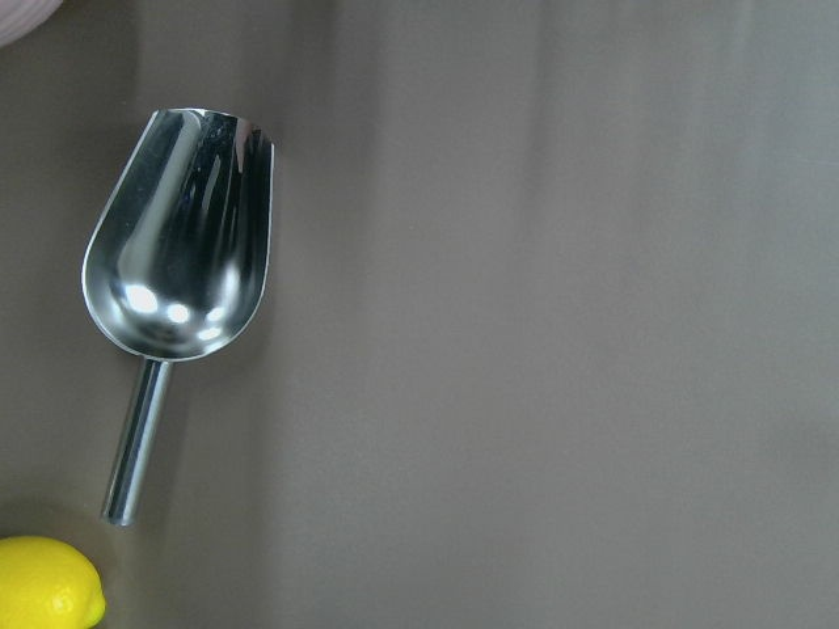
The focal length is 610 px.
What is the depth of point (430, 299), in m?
0.386
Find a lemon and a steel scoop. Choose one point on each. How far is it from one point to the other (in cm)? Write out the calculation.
Lemon: at (50, 586), depth ≈ 34.9 cm
Steel scoop: at (176, 258), depth ≈ 34.7 cm
Difference in the image plane ≈ 20.4 cm
Depth difference = 34.9 - 34.7 = 0.2 cm
Total distance = sqrt(difference in the image plane^2 + depth difference^2) = sqrt(20.4^2 + 0.2^2) = 20.4 cm
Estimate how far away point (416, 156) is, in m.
0.374
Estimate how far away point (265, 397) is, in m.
0.387
